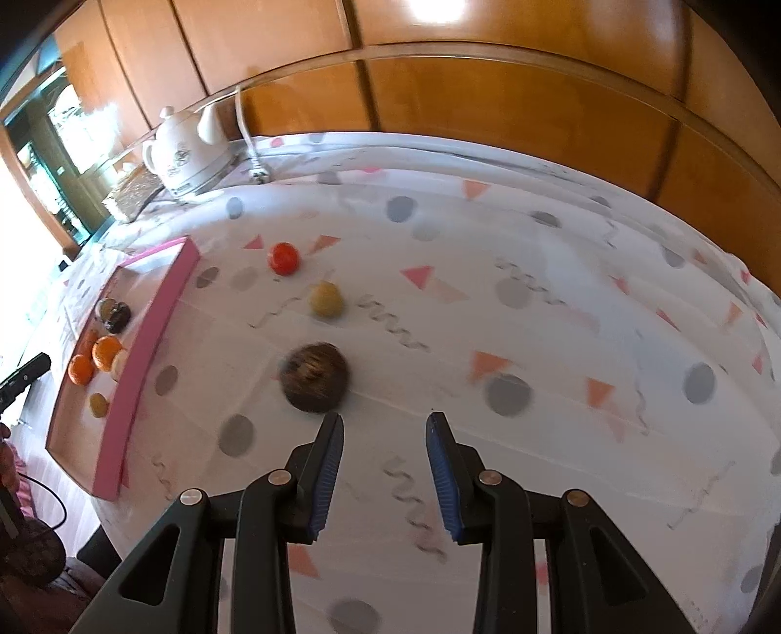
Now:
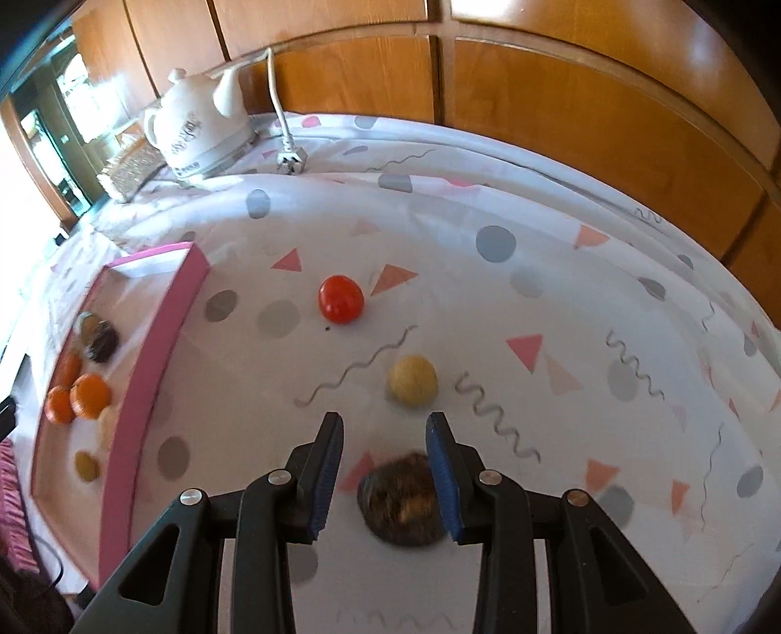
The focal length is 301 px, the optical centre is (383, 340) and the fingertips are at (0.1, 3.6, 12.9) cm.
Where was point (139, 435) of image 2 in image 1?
[143, 372]
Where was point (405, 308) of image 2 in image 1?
[329, 260]
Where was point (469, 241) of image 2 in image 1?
[380, 210]
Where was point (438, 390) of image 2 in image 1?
[346, 307]
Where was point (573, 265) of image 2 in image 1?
[463, 213]
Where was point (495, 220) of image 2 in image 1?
[400, 192]
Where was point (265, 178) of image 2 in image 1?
[239, 189]
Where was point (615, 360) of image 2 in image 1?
[506, 277]
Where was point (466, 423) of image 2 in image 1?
[365, 327]
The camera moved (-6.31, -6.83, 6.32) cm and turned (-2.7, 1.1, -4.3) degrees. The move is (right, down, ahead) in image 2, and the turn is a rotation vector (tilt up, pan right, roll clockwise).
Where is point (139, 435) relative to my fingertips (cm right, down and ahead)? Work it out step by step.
Match in image 1: (143, 372)
Lens distortion: too large to triangulate
Depth by eye ≈ 15.6 cm
Right of the camera ≈ -17.7 cm
Down from the camera ≈ 6.9 cm
Offset = (right, down, depth) − fingertips = (-17.7, 6.9, 15.6) − (0.1, 3.6, 12.9) = (-17.8, 3.3, 2.7) cm
Between the fingers? no
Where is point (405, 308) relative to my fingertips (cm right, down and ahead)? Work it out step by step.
Match in image 1: (329, 260)
Lens distortion: small
With the camera's turn undone = (329, 260) rotated by (2.7, -1.1, 4.3) degrees = (329, 240)
Parallax in x = 329 − 405 = -76 px
Pixels from centre = 329 − 383 = -54 px
Depth = (focal length × move right − pixels from centre × move ahead) ÷ parallax = (301 × (-6.31) − (-54) × 6.32) ÷ (-76) = (-1899.31 − (-341.28)) ÷ (-76) = -1558.03 ÷ (-76) = 20.5 cm
Right of the camera = (x − centre x) × depth ÷ focal length = (405 − 383) × 20.5 ÷ 301 = 1.5 cm
Down from the camera = (y − centre y) × depth ÷ focal length = (308 − 340) × 20.5 ÷ 301 = -2.2 cm
Offset = (right, down, depth) − fingertips = (1.5, -2.2, 20.5) − (0.1, 3.6, 12.9) = (1.4, -5.8, 7.6) cm
Between the fingers? no
